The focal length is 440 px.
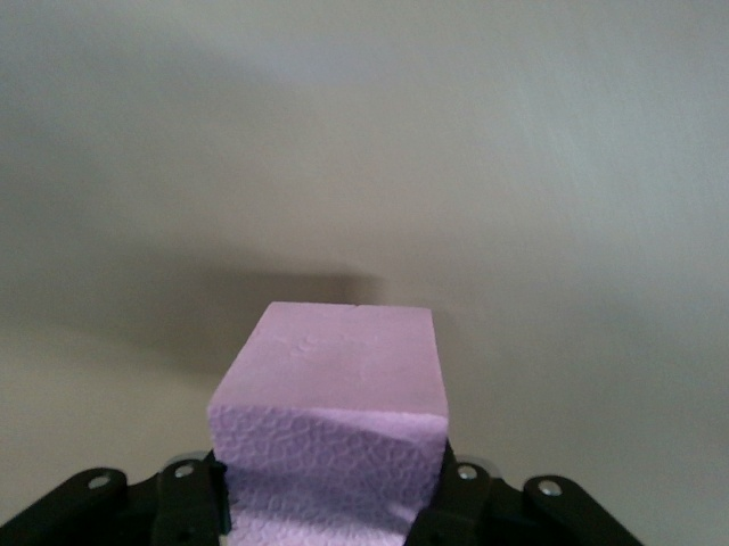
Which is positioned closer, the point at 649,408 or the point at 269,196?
the point at 269,196

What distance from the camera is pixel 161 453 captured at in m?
0.229

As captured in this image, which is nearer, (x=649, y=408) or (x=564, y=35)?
(x=564, y=35)

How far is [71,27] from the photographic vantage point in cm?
15.8

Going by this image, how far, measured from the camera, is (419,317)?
0.149 metres

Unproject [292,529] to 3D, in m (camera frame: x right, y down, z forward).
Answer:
(-0.020, 0.068, 0.118)

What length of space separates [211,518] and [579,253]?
173mm

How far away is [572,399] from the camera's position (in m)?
0.221

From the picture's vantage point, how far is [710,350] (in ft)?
0.696

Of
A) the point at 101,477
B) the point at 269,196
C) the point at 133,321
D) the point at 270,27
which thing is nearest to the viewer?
the point at 101,477

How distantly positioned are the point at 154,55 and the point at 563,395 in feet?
0.767

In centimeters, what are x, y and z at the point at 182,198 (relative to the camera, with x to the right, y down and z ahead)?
(-7.6, -3.3, 18.1)

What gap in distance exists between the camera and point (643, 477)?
24.1 centimetres

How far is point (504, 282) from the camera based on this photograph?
0.646 feet

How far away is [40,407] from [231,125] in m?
0.172

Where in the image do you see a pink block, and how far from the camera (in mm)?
(330, 422), 105 mm

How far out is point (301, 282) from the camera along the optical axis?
195mm

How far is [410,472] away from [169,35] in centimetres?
16.8
